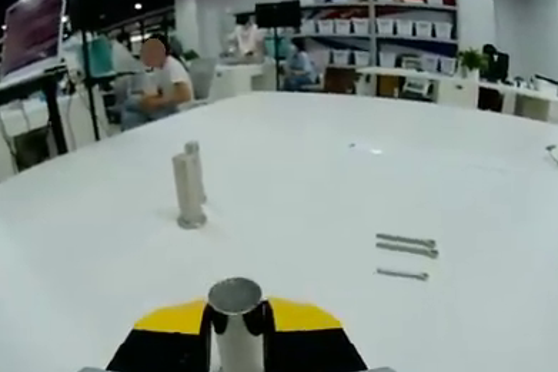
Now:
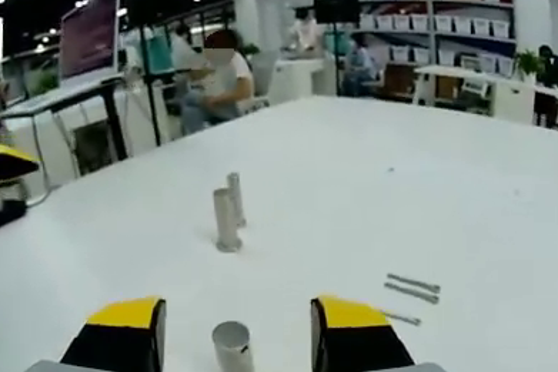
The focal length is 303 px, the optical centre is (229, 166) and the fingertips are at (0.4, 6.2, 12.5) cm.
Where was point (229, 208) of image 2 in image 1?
[191, 178]
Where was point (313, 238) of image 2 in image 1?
[283, 210]
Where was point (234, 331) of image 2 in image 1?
[240, 291]
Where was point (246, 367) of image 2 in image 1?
[251, 352]
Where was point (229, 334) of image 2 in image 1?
[232, 295]
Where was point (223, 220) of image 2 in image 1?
[185, 193]
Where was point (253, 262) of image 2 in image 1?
[220, 237]
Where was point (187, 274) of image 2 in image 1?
[149, 255]
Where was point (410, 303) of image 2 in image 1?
[407, 260]
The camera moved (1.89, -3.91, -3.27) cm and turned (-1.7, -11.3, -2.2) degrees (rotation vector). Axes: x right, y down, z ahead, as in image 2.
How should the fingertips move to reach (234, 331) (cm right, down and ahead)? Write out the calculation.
Match in image 1: (240, 291)
Lens distortion: large, but it mostly cancels out here
Without the rotation = (240, 291) rotated by (1.7, 11.3, 2.2) degrees = (296, 285)
Parallax in x = 296 - 234 = 62 px
Pixels from centre = 296 - 229 = 67 px
Depth = (focal length · move right - pixels from centre · move ahead) / parallax = (303 · 1.89 - 67 · (-3.27)) / 62 = (572.67 - (-219.09)) / 62 = 791.76 / 62 = 12.8 cm
Right of the camera ≈ 0.3 cm
Down from the camera ≈ 7.8 cm
From the fingertips = (right, down, depth) - fingertips = (0.3, 7.8, 12.8) - (0.4, 6.2, 12.5) = (-0.1, 1.6, 0.3) cm
If I closed now, would that point be between the fingertips? maybe
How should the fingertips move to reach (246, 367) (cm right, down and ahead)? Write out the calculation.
Match in image 1: (251, 352)
Lens distortion: large, but it mostly cancels out here
Without the rotation = (251, 352) rotated by (1.7, 11.3, 2.2) degrees = (305, 347)
Parallax in x = 305 - 246 = 59 px
Pixels from centre = 305 - 229 = 76 px
Depth = (focal length · move right - pixels from centre · move ahead) / parallax = (303 · 1.89 - 76 · (-3.27)) / 59 = (572.67 - (-248.52)) / 59 = 821.19 / 59 = 13.9 cm
Right of the camera ≈ 0.9 cm
Down from the camera ≈ 11.0 cm
From the fingertips = (right, down, depth) - fingertips = (0.9, 11.0, 13.9) - (0.4, 6.2, 12.5) = (0.5, 4.8, 1.4) cm
If I closed now, would that point be between the fingertips? no
